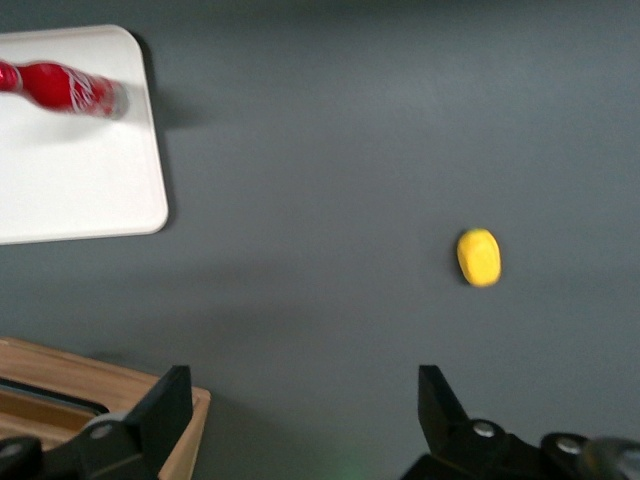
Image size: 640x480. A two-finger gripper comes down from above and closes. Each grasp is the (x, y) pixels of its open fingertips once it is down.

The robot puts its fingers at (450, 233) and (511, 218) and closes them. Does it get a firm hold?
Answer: No

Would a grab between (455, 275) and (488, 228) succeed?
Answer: Yes

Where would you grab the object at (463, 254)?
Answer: [[449, 260], [500, 249]]

